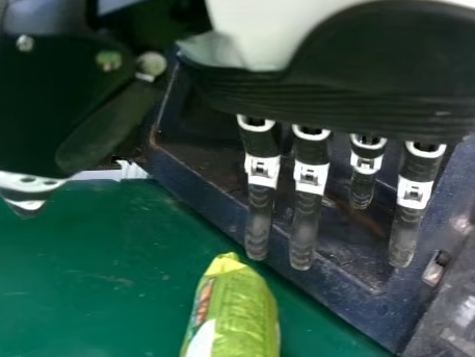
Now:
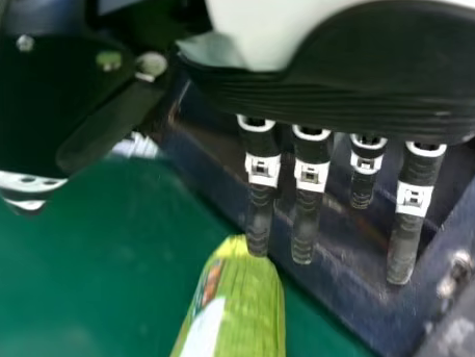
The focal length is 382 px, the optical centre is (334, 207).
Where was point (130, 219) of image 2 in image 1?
[126, 246]
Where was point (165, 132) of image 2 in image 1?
[149, 155]
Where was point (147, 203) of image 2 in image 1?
[140, 227]
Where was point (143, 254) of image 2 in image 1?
[142, 279]
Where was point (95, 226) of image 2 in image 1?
[93, 259]
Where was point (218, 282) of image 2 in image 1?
[209, 304]
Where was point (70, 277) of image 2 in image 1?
[76, 313]
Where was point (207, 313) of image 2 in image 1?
[200, 336]
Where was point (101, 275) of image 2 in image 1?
[105, 306]
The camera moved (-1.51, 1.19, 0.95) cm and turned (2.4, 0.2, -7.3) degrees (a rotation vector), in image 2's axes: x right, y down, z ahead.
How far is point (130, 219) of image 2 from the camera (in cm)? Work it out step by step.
In image 1: (126, 246)
Lens distortion: too large to triangulate
Depth by eye ~ 25.4 cm
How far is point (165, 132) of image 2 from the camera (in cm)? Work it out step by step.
In image 1: (149, 155)
Lens distortion: too large to triangulate
Depth by eye ~ 36.6 cm
